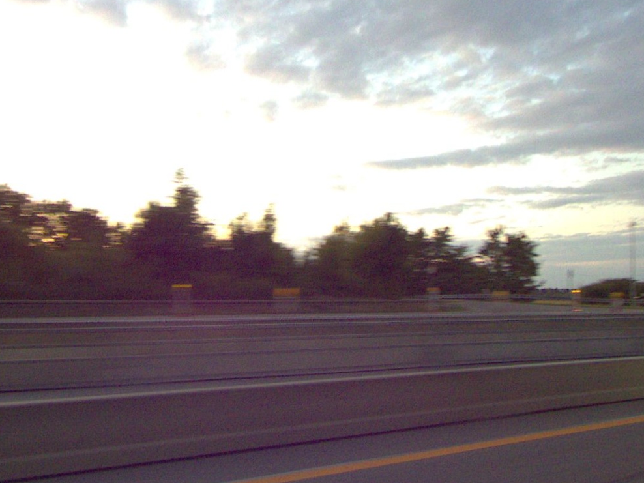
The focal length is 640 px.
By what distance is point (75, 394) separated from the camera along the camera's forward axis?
7.84 meters

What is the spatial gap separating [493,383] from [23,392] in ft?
19.3

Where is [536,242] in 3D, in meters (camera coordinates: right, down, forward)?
(21.11, 0.21, 68.54)

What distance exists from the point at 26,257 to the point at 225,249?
14675mm

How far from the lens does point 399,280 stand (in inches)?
2016

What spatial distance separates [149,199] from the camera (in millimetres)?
38236

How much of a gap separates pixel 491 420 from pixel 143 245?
3260 cm

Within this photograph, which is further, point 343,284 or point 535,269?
point 535,269

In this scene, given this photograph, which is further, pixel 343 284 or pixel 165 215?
pixel 343 284

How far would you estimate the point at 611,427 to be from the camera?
23.7 ft

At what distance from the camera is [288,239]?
48.5 metres

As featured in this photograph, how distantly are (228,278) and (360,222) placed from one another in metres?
21.2

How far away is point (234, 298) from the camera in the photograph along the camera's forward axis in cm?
3804

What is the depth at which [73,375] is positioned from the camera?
8.64 m

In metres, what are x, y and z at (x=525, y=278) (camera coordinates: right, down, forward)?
(19.94, 3.71, 67.91)

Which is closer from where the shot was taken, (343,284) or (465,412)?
(465,412)

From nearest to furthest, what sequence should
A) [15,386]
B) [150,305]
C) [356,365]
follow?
[15,386] → [356,365] → [150,305]

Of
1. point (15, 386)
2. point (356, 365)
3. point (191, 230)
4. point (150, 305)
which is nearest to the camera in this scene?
point (15, 386)

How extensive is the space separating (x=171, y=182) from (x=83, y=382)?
35934 millimetres

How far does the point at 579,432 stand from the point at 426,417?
1483 mm

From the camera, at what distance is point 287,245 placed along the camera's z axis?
48579 millimetres

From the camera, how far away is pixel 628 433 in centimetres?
685

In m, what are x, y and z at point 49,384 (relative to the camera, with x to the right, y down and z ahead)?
(-3.78, 1.89, 8.39)
